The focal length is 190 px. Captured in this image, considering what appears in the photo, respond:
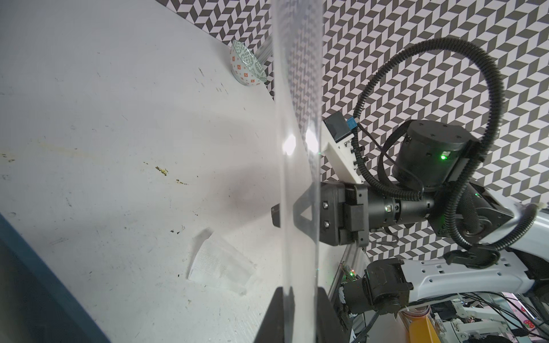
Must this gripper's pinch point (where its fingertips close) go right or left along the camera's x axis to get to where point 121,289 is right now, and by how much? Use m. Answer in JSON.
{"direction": "left", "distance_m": 0.152}

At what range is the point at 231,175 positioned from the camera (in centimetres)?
35.9

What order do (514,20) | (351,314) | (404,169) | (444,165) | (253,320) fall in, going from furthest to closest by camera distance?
(514,20) → (351,314) → (253,320) → (404,169) → (444,165)

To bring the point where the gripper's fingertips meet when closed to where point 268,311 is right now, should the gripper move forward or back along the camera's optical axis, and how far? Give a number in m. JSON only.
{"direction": "back", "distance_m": 0.021}

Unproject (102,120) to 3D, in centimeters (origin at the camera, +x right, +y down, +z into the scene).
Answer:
(-21.9, -6.7, 22.7)

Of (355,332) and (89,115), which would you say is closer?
(89,115)

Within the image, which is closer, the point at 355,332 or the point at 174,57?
the point at 174,57

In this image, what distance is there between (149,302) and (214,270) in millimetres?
76

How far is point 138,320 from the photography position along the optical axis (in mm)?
174

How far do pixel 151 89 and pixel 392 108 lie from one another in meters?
0.64

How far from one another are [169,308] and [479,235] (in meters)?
0.35

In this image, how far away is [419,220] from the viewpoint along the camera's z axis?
0.792 ft

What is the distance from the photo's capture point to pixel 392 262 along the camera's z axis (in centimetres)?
39.3

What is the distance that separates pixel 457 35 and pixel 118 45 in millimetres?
769

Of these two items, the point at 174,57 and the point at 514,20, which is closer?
the point at 174,57

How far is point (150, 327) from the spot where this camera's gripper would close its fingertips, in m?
0.17

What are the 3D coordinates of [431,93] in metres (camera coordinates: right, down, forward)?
(0.422, -0.241, 0.562)

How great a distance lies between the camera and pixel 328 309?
0.07m

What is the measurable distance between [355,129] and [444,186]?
0.375 feet

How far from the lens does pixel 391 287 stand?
1.176 ft

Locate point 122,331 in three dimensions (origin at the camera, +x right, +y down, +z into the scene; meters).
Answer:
(-0.142, 0.121, 0.164)

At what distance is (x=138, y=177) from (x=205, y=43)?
1.418ft

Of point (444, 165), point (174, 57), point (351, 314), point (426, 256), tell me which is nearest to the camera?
point (444, 165)

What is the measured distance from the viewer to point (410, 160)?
210 millimetres

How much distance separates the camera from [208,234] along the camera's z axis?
0.27 metres

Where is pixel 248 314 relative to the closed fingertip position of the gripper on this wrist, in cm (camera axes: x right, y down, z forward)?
(-5.3, 11.9, 16.3)

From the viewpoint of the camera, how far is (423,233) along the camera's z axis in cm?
63.9
